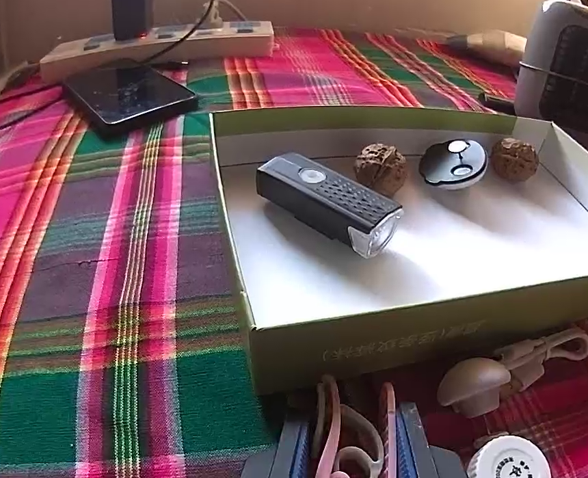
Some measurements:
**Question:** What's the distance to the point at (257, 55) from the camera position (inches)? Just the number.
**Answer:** 16.3

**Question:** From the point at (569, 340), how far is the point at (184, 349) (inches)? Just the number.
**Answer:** 6.2

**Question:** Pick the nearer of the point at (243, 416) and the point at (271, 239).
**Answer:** point at (243, 416)

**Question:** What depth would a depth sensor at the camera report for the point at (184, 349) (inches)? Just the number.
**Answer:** 5.9

